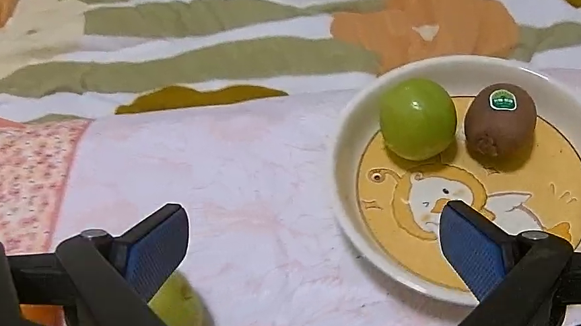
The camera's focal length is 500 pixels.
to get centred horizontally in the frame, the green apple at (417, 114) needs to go left.
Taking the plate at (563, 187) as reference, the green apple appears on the left side in the photo.
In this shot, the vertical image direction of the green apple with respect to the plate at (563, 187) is up.
